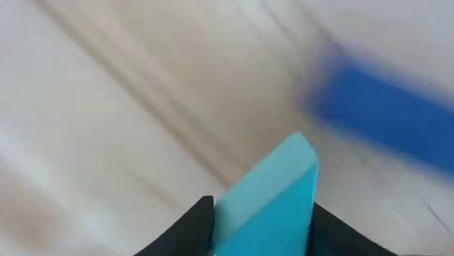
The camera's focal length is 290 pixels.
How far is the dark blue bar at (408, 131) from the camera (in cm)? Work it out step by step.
Real span ≈ 2.3 cm
Edge pixels: (399, 151), (424, 98)
Span in pixels = √((424 - 399)² + (151 - 98)²) = 59 px
Distance from the camera = focal length · real span / span in pixels = 290 · 2.3 / 59 = 11.3 cm
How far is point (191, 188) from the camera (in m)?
0.14
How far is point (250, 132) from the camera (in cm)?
13.2
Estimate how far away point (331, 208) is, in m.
0.13
